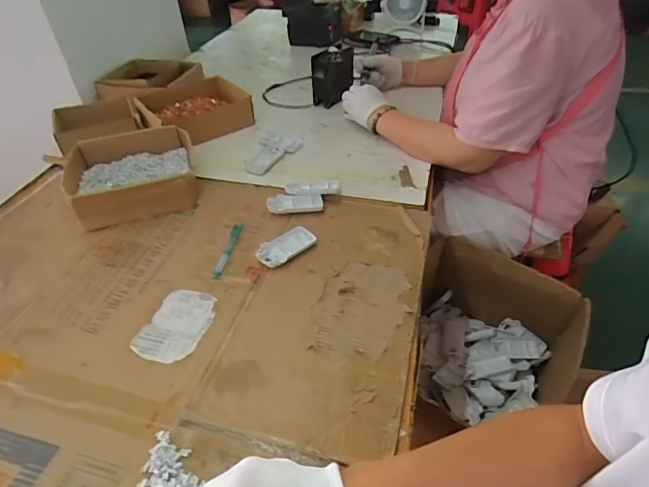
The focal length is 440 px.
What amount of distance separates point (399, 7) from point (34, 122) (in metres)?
1.062

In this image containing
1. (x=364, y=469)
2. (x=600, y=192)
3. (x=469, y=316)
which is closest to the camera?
(x=364, y=469)

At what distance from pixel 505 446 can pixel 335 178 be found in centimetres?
53.7

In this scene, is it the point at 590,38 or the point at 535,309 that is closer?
the point at 590,38

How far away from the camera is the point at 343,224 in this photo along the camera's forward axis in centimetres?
73.0

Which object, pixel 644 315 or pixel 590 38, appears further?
pixel 644 315

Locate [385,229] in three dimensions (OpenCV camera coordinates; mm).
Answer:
(99, -23, 719)

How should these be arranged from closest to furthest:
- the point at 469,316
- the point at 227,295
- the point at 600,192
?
the point at 227,295 < the point at 469,316 < the point at 600,192

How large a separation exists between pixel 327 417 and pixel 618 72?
72.1cm

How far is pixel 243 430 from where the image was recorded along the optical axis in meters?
0.481

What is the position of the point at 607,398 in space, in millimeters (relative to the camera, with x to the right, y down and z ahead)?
(226, 124, 356)

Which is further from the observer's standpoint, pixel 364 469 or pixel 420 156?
pixel 420 156

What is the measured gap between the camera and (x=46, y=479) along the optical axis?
1.465ft

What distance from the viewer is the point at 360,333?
0.576 meters

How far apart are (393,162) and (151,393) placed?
57.2 cm

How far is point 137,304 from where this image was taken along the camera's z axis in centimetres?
61.6

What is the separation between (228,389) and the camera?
51.6 centimetres

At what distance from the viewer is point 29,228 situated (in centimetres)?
76.4

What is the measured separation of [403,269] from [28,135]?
1.043m

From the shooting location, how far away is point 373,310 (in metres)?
0.605

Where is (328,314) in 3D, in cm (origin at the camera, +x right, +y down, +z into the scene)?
(0.5, 9.5, 59.8)

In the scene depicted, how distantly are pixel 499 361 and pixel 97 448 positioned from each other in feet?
2.193

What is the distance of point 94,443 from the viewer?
1.552 feet
